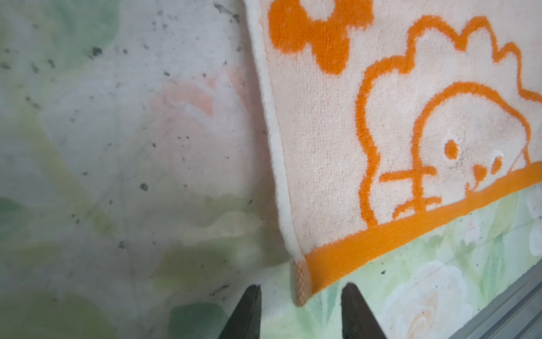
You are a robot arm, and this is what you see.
Judge whether pixel 335,195 lies more than 0.2 m away from the camera. Return a boolean. Answer: false
how far behind pixel 105,237, depth-wise, is pixel 290,258? I need it in metres. Leave out the unit. Answer: 0.025
How big is the depth gap between pixel 526,4 and pixel 27,144? I need it in metres. Leave out the unit. Answer: 0.069
Find the real distance, not the image one, between pixel 27,144 and pixel 526,4. I need it in metres. Leave out the unit. Answer: 0.264
If I'm looking through this camera, how far away is pixel 11,111? I need it in metres. Leave out the unit. Answer: 0.080
